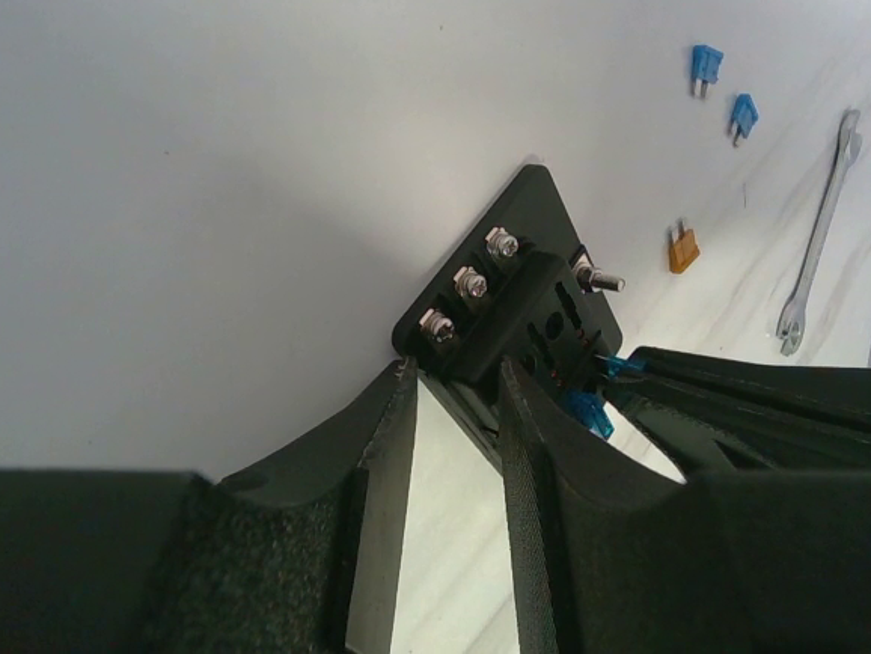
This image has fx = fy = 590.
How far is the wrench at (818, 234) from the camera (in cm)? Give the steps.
Physical size ≈ 17.1 cm
Edges: (782, 355), (856, 111)
Size in the image = √((856 − 782)² + (355 − 111)²) = 255 px
Depth = focal length × physical size ÷ size in the image = 590 × 17.1 ÷ 255 = 39.6 cm
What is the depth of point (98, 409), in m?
0.106
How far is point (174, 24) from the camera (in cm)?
10.4
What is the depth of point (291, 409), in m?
0.133
